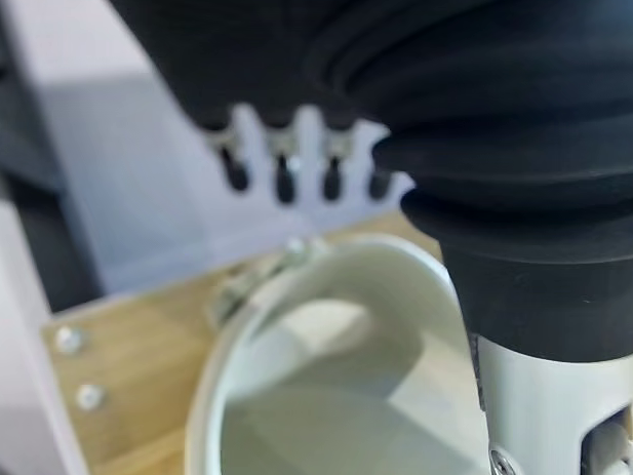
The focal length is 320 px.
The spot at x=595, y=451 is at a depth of 8 cm.
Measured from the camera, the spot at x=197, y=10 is 7 cm away.
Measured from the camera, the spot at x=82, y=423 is 15 cm away.
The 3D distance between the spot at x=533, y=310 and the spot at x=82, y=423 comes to 19 cm.
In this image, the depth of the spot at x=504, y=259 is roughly 6 cm.
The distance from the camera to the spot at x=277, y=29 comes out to 7 cm.
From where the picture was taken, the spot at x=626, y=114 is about 5 cm away.
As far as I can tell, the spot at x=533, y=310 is 7 cm from the camera.
